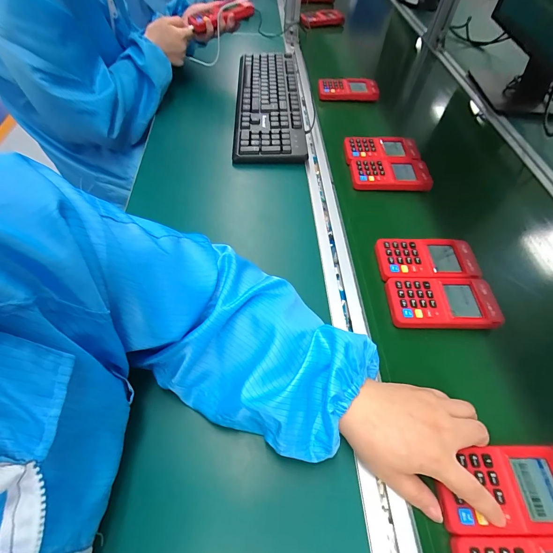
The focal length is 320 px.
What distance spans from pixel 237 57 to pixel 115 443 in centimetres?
106.5

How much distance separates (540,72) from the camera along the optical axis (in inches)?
27.50

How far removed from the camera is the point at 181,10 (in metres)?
0.766

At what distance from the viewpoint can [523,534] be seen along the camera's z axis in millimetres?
275

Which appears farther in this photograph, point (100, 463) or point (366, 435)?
point (366, 435)

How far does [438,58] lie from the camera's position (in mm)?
923

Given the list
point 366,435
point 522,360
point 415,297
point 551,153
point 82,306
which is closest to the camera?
point 82,306

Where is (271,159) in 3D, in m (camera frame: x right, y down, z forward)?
(-0.009, -0.215, 0.582)

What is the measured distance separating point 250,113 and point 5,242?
0.595 metres

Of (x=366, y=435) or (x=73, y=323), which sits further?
(x=366, y=435)

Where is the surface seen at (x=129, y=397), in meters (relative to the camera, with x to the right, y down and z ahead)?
(-0.129, 0.106, 0.278)

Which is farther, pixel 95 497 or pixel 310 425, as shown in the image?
pixel 310 425

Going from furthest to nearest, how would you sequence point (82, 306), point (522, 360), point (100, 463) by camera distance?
point (522, 360) → point (100, 463) → point (82, 306)

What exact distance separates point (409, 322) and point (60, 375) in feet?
1.181

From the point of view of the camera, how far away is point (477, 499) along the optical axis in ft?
0.868

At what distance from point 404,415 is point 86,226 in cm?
30.4

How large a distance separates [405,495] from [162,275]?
0.295 meters

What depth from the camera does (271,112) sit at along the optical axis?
2.172ft

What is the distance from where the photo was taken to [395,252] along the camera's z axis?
0.458 m

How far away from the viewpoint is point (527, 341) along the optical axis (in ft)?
4.341

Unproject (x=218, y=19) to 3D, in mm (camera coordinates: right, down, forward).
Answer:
(-131, -581, 718)

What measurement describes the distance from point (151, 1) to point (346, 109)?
30.05 inches

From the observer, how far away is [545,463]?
0.307 m
